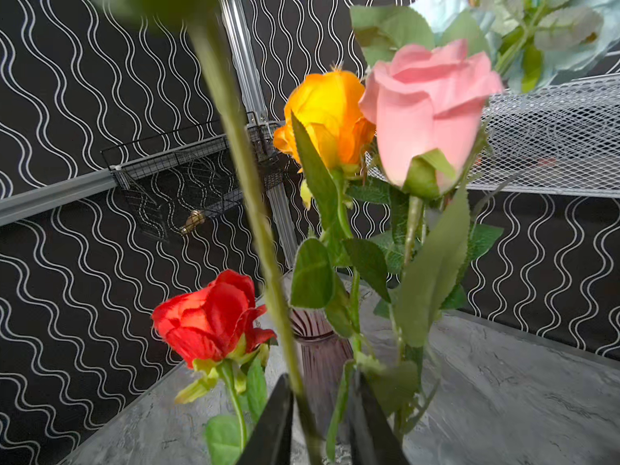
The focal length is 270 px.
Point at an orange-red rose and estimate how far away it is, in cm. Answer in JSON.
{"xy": [202, 321], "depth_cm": 16.0}
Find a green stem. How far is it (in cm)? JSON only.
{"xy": [208, 55], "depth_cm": 5.0}
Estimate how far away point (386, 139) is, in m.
0.12
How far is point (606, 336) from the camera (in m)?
0.46
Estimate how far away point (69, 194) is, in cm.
44.6
